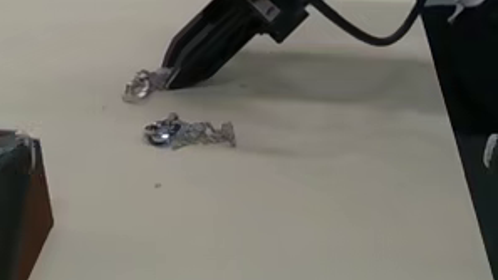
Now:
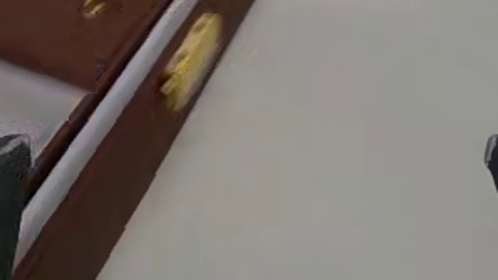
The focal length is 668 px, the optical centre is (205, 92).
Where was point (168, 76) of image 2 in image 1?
out of view
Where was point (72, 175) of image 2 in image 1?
out of view
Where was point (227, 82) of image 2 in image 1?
out of view
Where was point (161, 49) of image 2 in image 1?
out of view
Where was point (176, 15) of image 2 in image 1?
out of view
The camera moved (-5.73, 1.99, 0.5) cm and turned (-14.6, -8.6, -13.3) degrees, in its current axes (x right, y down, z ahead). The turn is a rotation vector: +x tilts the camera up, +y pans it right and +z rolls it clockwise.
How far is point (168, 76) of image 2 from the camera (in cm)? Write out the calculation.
Same point in image 1: out of view, so can't triangulate
Estimated depth ≈ 22.0 cm
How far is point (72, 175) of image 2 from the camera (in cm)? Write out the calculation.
Same point in image 1: out of view, so can't triangulate
Estimated depth ≈ 18.0 cm
